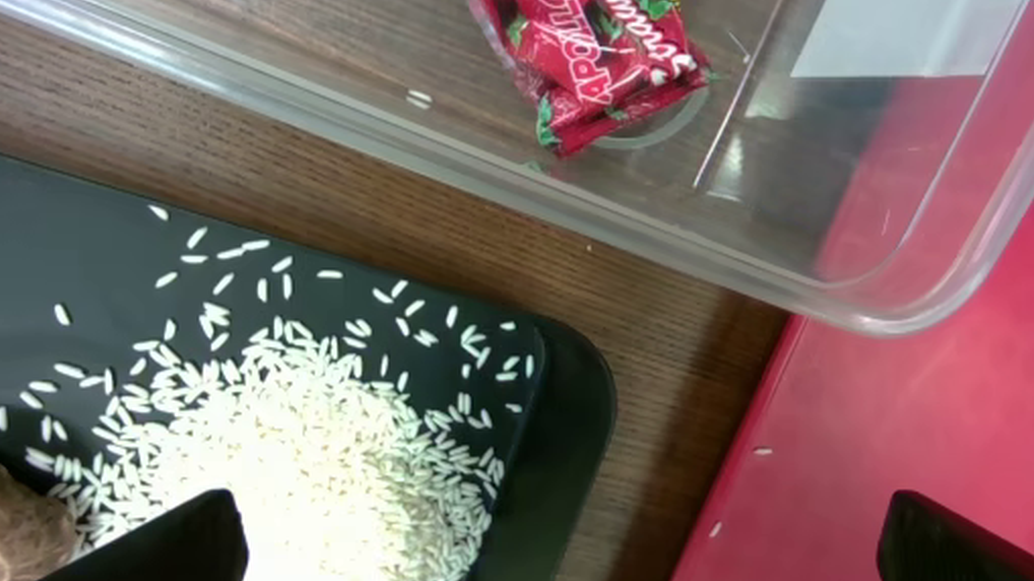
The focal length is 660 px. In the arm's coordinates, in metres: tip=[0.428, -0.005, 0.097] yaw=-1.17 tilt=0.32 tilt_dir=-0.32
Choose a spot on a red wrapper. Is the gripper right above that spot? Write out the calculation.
Red wrapper: at (573, 3)
Where the gripper would land: (491, 331)
Gap right in the picture: about 0.017 m
Gap up in the picture: about 0.086 m
Picture right, in the arm's axes = (cos(yaw), sin(yaw)) = (cos(-1.17), sin(-1.17)) = (0.390, -0.921)
Picture up, in the arm's axes = (-sin(yaw), cos(yaw)) = (0.921, 0.390)
Move = gap right * picture right + gap up * picture up = 0.017 * (0.390, -0.921) + 0.086 * (0.921, 0.390) = (0.086, 0.018) m
Target = tip + move = (0.428, -0.005) + (0.086, 0.018) = (0.514, 0.013) m
Distance to move = sqrt(0.086^2 + 0.018^2) = 0.088 m
Lined up (within 0.02 m)? 0.088 >= 0.02, so no
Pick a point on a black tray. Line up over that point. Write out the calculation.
Black tray: at (63, 240)
Where the gripper would land: (491, 331)
Gap right in the picture: about -0.108 m
Gap up in the picture: about 0.030 m
Picture right, in the arm's axes = (cos(yaw), sin(yaw)) = (cos(-1.17), sin(-1.17)) = (0.390, -0.921)
Picture up, in the arm's axes = (-sin(yaw), cos(yaw)) = (0.921, 0.390)
Move = gap right * picture right + gap up * picture up = -0.108 * (0.390, -0.921) + 0.030 * (0.921, 0.390) = (-0.014, 0.111) m
Target = tip + move = (0.428, -0.005) + (-0.014, 0.111) = (0.414, 0.106) m
Distance to move = sqrt((-0.014)^2 + 0.111^2) = 0.112 m
Lined up already (within 0.02 m)? 0.112 >= 0.02, so no
